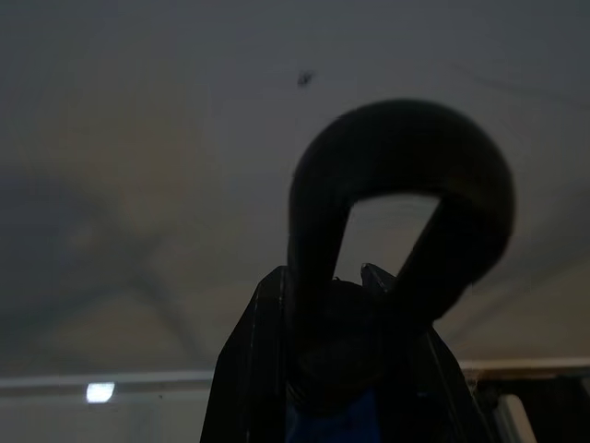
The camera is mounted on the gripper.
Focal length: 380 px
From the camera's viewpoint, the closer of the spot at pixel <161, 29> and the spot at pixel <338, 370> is the spot at pixel <338, 370>.
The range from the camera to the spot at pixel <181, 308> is sixteen inches.
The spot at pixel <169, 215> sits eleven inches from the camera.
